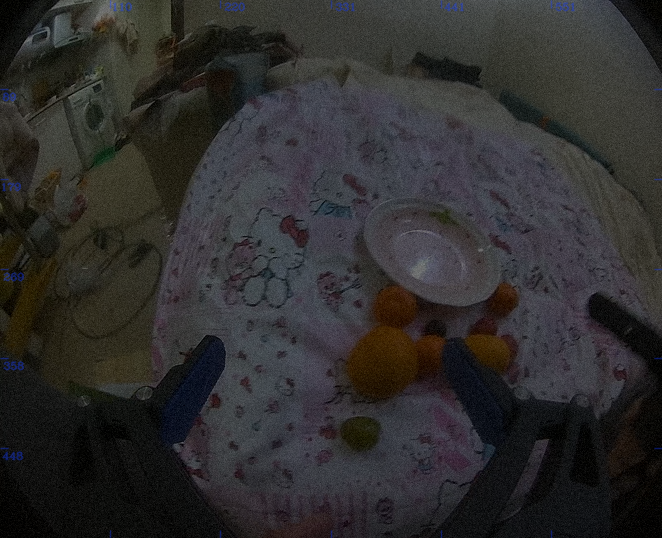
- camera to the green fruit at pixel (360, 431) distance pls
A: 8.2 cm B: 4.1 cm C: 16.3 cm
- C
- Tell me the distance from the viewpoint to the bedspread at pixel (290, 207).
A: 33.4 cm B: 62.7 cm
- A
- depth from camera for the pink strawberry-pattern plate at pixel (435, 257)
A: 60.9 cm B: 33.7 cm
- B
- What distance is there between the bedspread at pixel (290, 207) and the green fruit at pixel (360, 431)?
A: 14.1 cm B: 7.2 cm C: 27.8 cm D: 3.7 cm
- C
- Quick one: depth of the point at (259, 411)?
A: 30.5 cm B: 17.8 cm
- B
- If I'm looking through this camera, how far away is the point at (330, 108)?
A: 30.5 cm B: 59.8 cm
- B
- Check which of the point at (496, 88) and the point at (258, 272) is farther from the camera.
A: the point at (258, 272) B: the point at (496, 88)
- B
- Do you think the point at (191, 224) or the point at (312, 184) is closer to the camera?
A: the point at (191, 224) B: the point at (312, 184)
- A
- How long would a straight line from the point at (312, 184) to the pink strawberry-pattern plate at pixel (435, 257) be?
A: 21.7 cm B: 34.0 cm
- A
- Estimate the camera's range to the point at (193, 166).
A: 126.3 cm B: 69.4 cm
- B
